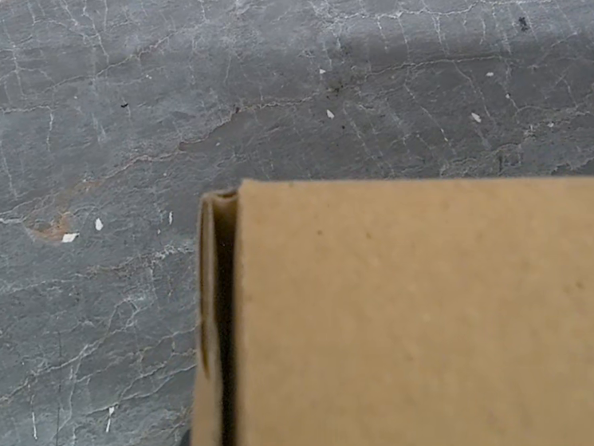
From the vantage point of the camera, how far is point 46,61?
0.877ft

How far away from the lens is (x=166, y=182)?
0.251 metres

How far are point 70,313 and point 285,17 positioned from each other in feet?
0.587

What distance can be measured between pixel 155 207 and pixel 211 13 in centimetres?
11.0

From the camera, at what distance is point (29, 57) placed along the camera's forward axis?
0.876ft

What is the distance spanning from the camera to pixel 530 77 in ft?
0.939

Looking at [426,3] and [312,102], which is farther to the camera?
[426,3]

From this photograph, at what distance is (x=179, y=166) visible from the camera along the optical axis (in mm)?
255

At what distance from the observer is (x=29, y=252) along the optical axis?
235 mm

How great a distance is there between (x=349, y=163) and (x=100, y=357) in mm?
139

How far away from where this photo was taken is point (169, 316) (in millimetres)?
232

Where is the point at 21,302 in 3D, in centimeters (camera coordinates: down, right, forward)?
(3.2, -12.2, 22.8)

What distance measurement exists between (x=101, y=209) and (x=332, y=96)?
0.413 feet

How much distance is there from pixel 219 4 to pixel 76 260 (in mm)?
151

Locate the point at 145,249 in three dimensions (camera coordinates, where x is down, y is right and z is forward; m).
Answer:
(0.010, -0.070, 0.240)

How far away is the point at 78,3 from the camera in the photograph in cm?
28.0

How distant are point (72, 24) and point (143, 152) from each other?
3.46 inches

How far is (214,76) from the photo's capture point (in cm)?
27.1

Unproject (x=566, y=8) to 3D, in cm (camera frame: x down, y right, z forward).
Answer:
(-11.2, 14.6, 30.2)
